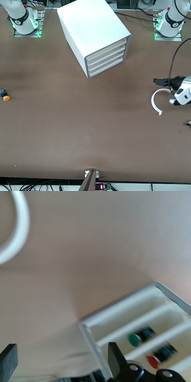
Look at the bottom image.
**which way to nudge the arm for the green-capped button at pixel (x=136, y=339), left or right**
right

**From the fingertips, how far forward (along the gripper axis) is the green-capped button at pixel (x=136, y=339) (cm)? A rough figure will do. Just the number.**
27

